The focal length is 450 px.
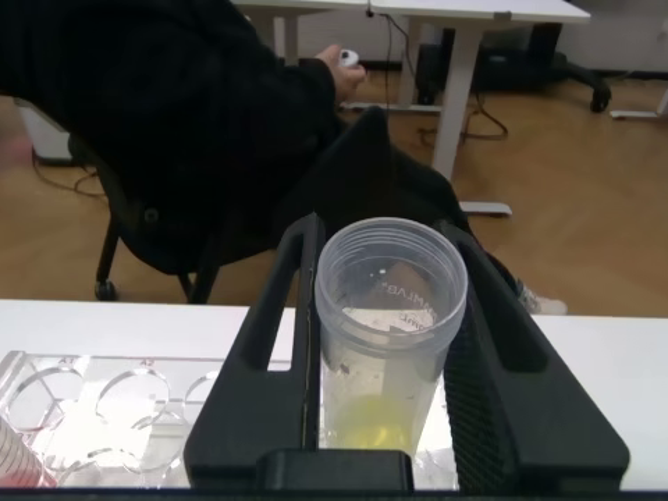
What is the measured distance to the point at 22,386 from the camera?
196 millimetres

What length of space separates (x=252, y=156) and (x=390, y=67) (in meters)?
2.593

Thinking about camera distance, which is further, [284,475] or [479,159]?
[479,159]

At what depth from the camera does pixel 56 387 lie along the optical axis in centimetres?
19.9

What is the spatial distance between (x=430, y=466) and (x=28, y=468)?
17.9 cm

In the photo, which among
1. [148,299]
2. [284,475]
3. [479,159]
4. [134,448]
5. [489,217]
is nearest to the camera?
[284,475]

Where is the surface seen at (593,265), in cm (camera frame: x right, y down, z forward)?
(86.4, 4.9, 147.8)

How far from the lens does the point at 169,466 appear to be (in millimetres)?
181

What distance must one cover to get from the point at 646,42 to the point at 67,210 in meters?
3.371

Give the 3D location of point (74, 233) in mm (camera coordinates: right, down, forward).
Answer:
(-878, -59, 1537)

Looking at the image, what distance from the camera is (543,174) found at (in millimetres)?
1927

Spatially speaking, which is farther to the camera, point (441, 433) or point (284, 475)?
point (441, 433)

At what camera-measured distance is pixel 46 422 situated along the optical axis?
0.620 feet

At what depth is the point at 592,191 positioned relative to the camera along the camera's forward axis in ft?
5.994

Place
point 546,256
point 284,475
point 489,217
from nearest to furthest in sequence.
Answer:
point 284,475 < point 546,256 < point 489,217

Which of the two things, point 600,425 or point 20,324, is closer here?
point 600,425

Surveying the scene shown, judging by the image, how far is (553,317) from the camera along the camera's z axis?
0.326m

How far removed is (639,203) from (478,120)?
34.64 inches

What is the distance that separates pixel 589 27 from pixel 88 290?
10.139 ft

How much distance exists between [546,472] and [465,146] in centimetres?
217.9

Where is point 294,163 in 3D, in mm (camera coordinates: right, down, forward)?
(-63, -139, 725)

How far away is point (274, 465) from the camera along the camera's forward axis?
0.232ft

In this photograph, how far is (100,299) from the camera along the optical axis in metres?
1.293
